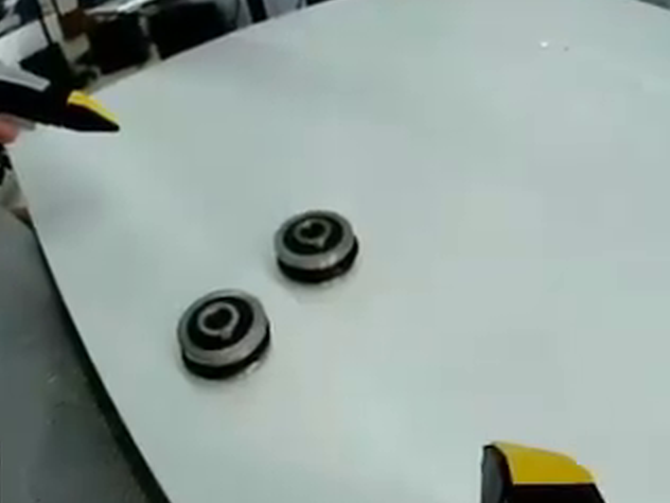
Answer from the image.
What distance is the spot at pixel (x=155, y=128) from the camera at? (in centimeters) A rough figure will do.
Answer:
About 42 cm
How far is the spot at pixel (x=143, y=491) from me, looking through this camera? (in centimeters) A rough figure will do.
Answer:
About 17 cm
How far does the spot at pixel (x=374, y=336) lie from the point of view of this shot? (in centimeters) A rough figure will do.
Answer:
About 21 cm
i need the depth for the spot at pixel (x=117, y=259)
(in centimeters) A rough figure will do.
Answer:
About 26 cm
How far away from the viewer does the spot at pixel (x=437, y=344) sit? (in centimeters) A rough figure will do.
Answer:
About 20 cm
Which of the spot at pixel (x=206, y=109) and the spot at pixel (x=58, y=253) is at the greater distance from the camera?
Answer:
The spot at pixel (x=206, y=109)
Roughly how far is the spot at pixel (x=374, y=336) from the spot at pixel (x=155, y=128) in the actual scene? (in centimeters) A rough figure will do.
Answer:
About 33 cm
